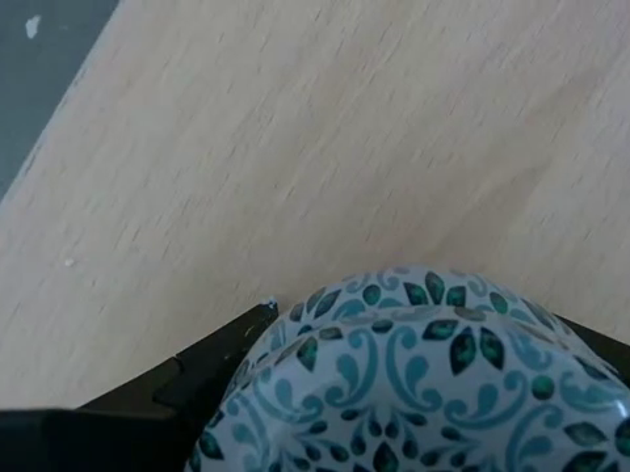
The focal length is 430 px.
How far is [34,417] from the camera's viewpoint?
0.037m

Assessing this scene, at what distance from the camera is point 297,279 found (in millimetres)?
100

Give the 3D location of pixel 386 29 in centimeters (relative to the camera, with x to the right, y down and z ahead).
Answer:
(1.6, -4.7, 9.6)

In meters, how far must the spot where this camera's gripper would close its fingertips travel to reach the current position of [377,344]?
0.057

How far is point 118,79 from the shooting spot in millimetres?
103

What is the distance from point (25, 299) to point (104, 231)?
0.026 meters

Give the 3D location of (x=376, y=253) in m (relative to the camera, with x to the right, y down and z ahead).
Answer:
(0.014, 0.004, 0.098)

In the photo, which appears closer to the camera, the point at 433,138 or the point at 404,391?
the point at 404,391

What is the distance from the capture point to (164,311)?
4.08 inches

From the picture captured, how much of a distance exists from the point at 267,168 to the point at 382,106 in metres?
0.030

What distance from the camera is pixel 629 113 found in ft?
0.296

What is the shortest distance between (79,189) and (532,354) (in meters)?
0.102

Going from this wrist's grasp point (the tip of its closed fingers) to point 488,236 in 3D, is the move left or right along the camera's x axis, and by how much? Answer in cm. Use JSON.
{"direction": "right", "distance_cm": 2.2}

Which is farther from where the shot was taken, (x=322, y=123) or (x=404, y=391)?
(x=322, y=123)

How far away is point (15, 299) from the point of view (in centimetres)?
10.8

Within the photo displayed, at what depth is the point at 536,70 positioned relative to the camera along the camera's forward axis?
0.303 ft

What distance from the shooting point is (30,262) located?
0.107 m

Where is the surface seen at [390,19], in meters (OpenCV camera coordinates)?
(0.017, -0.049, 0.095)

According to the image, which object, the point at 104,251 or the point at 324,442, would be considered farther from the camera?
the point at 104,251

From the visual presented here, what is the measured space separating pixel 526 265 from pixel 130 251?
0.093 m

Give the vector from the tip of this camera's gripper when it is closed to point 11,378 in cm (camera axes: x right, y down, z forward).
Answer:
(-9.2, 1.5, 0.0)

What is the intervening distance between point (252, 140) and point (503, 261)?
6.4 centimetres

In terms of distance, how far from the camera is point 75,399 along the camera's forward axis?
107mm

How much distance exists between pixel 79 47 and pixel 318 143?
0.200 feet
